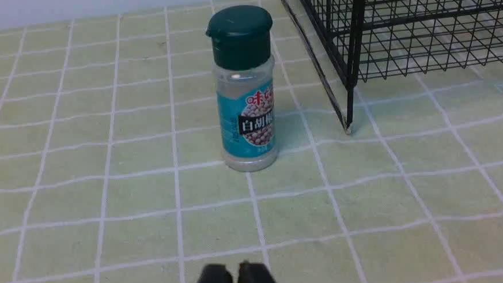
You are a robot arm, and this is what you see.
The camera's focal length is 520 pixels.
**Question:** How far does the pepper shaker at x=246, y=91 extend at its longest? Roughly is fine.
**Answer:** about 107 millimeters

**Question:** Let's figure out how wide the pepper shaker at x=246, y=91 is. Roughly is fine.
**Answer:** about 34 millimeters

